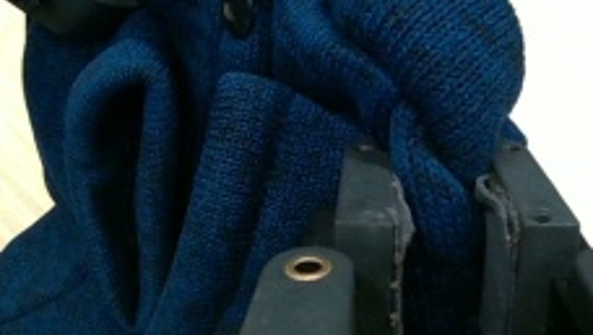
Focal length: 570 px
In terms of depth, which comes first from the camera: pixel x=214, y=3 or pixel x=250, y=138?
Pixel x=250, y=138
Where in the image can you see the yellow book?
Not in the image
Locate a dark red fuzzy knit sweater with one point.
No dark red fuzzy knit sweater visible
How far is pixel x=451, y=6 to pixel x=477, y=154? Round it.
1 inch
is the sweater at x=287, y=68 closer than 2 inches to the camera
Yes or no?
No
